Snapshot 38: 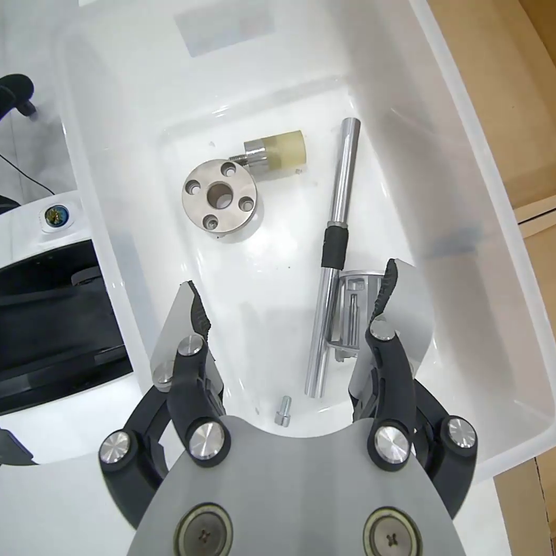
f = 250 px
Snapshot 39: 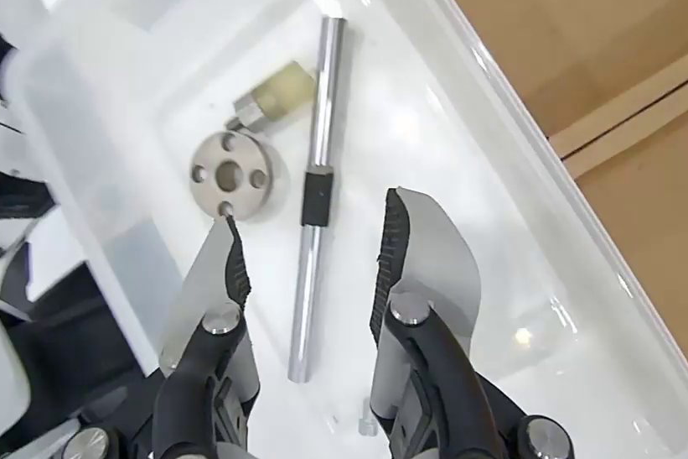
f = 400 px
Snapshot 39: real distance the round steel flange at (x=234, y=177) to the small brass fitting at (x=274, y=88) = 61 millimeters
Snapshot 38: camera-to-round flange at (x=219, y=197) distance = 195 millimeters
